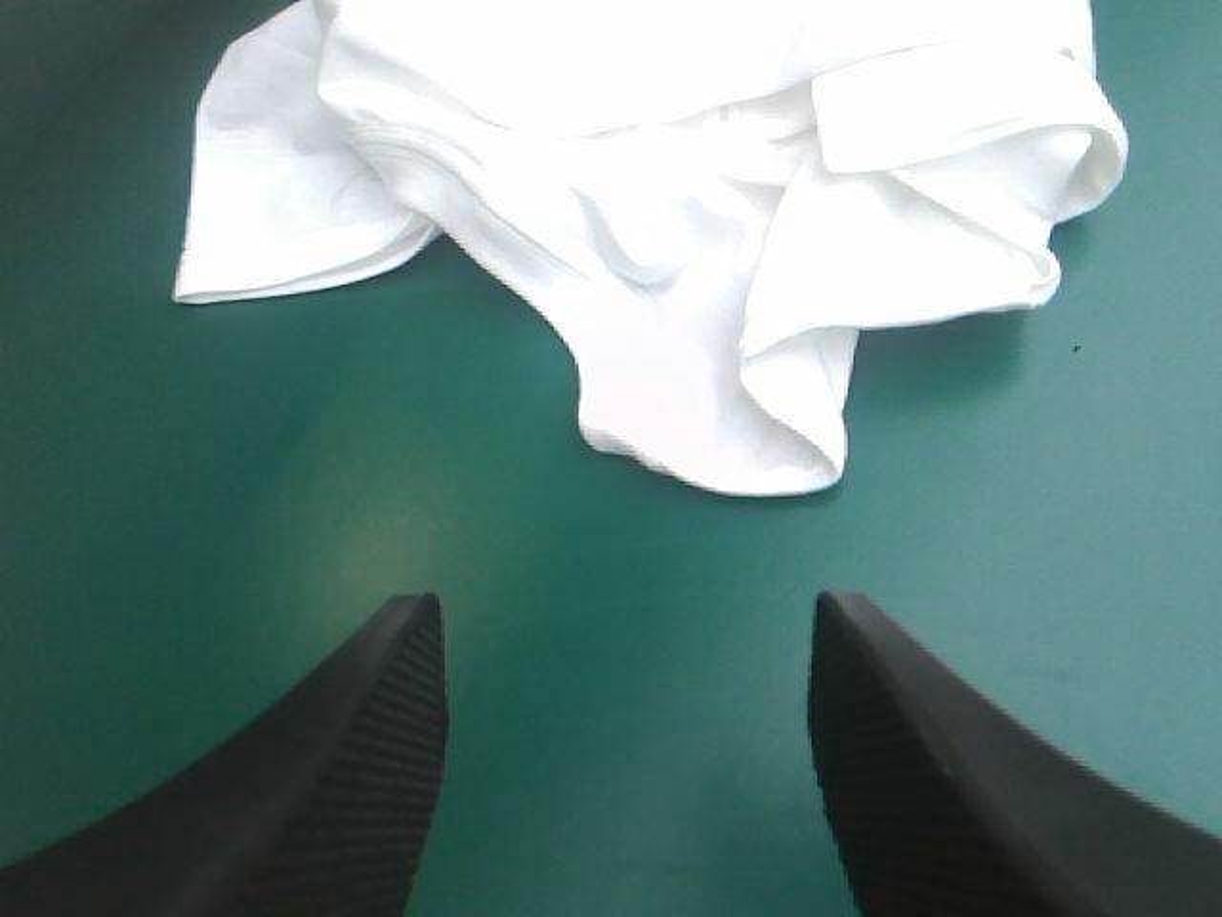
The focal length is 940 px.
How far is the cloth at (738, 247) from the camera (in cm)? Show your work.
Real size ≈ 30.1 cm
Endpoints: (186, 247), (1047, 247)
Apparent size = 1047 - 186 = 861 px
Distance = focal length · real size / apparent size = 940 · 30.1 / 861 = 32.9 cm
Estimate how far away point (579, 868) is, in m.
0.246
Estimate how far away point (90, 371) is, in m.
0.353
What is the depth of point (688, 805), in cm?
24.6
